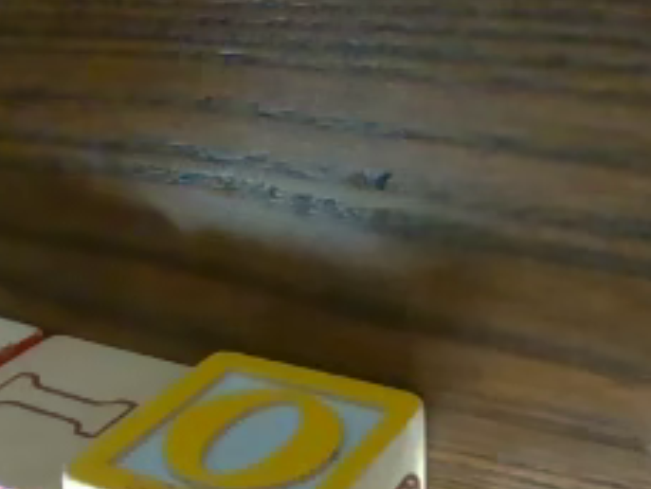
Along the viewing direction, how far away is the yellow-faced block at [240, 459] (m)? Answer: 0.098 metres
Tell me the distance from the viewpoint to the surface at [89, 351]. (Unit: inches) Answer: 5.1 inches
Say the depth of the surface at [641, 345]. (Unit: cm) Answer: 9.2 centimetres
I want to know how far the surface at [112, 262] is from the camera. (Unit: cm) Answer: 12.6 centimetres
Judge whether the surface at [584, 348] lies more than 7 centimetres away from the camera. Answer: Yes
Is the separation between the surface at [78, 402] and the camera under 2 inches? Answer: No
